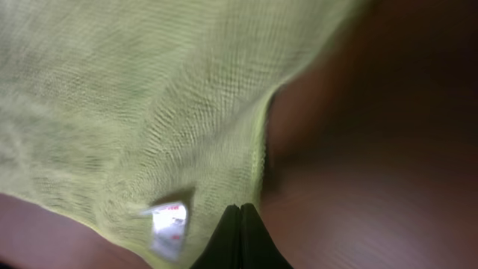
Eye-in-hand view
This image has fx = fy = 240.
Prompt: The cloth at [142, 79] would end up on which side, right or left, if the picture were turned through 360°?
Response: left

Prompt: Which direction, left or right, would a camera pan that heads away from the cloth at [142, 79]?
Response: right

